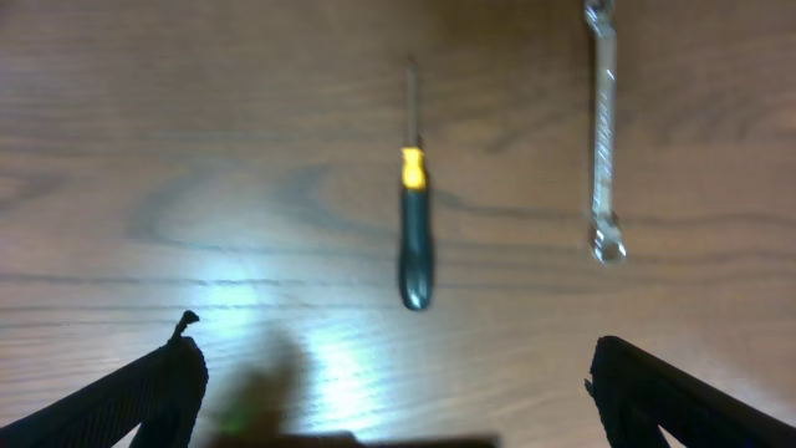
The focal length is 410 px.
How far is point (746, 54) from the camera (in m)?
0.248
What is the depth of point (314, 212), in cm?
25.2
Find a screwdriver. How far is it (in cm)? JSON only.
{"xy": [416, 263], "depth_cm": 24.5}
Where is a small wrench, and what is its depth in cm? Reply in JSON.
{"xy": [610, 250], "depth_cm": 25.5}
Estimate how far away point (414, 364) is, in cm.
27.5
